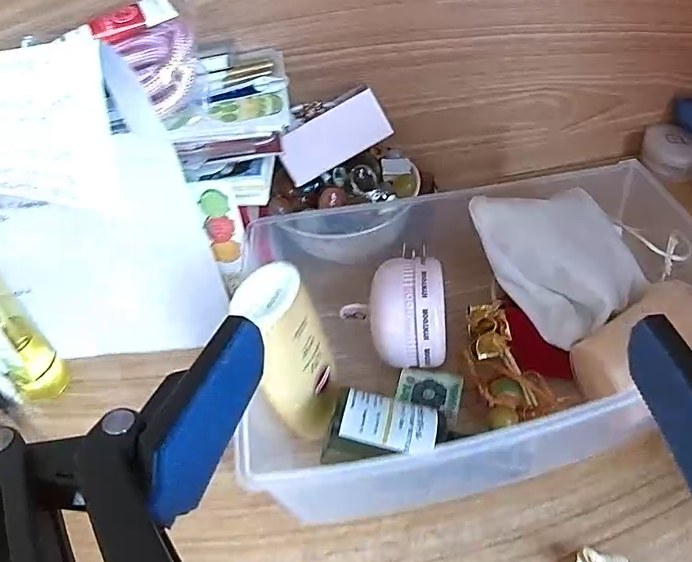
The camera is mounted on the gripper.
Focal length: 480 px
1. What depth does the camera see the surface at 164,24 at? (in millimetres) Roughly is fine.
239 millimeters
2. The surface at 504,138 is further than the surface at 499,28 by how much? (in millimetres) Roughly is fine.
68 millimeters
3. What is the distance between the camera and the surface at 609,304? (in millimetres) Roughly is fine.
227 millimeters
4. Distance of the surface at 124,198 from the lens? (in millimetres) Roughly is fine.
237 millimeters
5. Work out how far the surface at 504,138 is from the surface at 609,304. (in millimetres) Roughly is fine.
209 millimeters
